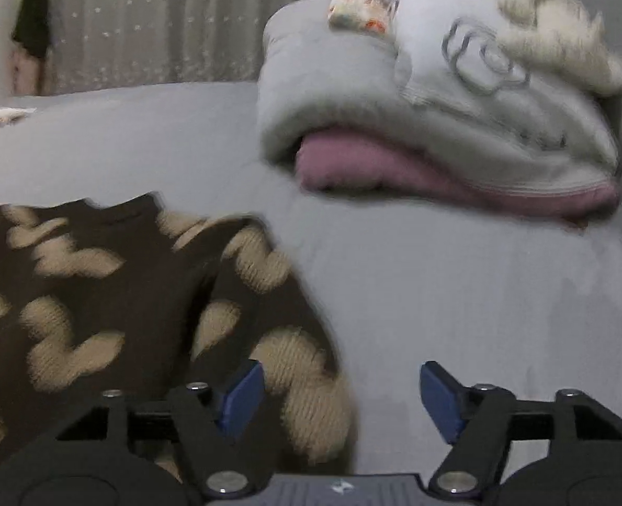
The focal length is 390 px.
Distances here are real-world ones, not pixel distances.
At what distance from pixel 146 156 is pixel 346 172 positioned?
1.129 ft

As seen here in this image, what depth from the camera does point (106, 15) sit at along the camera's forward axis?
201.4 centimetres

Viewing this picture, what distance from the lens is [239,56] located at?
2218mm

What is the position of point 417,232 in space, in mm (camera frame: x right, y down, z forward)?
(114, -22, 413)

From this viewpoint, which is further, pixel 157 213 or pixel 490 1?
pixel 490 1

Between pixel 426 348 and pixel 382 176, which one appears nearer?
pixel 426 348

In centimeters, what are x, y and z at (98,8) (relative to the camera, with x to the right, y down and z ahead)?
(-146.1, -165.3, 197.5)

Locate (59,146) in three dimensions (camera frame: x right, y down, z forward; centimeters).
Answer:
(-53.8, -23.0, 69.0)

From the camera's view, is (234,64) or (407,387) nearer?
(407,387)

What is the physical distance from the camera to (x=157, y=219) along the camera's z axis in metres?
0.37

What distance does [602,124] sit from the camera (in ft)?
1.48

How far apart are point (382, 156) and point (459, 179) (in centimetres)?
11.1

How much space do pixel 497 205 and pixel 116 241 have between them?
18.31 inches

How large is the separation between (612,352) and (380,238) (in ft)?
0.84

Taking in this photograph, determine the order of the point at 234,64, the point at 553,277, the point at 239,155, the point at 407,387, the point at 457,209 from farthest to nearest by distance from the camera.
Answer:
1. the point at 234,64
2. the point at 239,155
3. the point at 457,209
4. the point at 553,277
5. the point at 407,387

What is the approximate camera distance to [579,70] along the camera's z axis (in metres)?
0.45

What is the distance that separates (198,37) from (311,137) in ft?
7.03

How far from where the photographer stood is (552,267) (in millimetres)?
367

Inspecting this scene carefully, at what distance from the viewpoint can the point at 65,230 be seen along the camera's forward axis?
344 mm

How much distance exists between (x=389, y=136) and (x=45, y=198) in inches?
19.35

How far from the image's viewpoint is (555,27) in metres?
0.42

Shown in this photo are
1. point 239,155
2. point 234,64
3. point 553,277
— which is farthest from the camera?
point 234,64

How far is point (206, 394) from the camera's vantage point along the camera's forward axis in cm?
9.5
